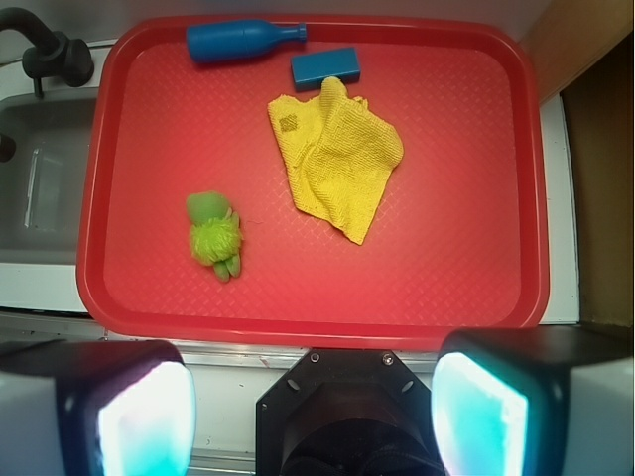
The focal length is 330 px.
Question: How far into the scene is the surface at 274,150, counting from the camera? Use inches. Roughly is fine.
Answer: 12 inches.

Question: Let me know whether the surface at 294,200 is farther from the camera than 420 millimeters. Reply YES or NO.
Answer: NO.

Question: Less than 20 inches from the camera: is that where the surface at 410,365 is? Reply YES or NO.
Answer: YES.

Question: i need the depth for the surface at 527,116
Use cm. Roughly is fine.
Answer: 28 centimeters.

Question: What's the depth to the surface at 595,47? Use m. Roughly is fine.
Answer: 0.20 meters.

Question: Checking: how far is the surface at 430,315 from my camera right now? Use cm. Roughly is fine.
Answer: 28 centimeters.

